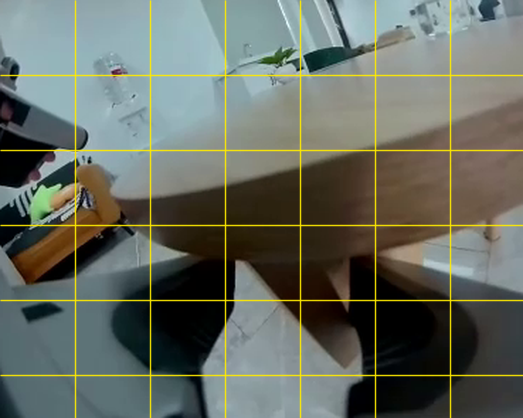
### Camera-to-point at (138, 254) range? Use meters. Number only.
1.13

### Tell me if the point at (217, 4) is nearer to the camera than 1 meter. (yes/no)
No.

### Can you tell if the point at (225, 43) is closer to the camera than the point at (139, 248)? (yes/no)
No.

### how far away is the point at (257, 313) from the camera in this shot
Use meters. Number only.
0.55

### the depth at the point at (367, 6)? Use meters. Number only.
3.27

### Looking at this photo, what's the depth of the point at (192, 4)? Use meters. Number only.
1.63

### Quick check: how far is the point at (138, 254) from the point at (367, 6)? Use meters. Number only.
6.43

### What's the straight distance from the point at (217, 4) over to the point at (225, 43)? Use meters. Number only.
0.55

